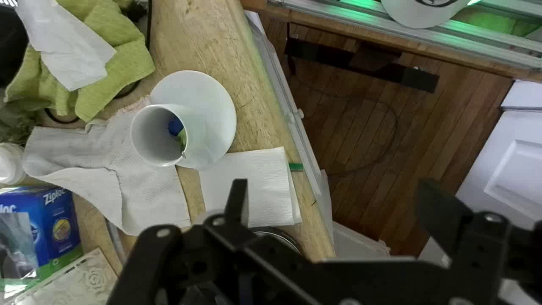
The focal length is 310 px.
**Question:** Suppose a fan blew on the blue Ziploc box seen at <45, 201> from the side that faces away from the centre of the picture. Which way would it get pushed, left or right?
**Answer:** right

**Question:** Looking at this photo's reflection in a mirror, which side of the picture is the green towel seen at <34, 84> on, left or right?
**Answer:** right

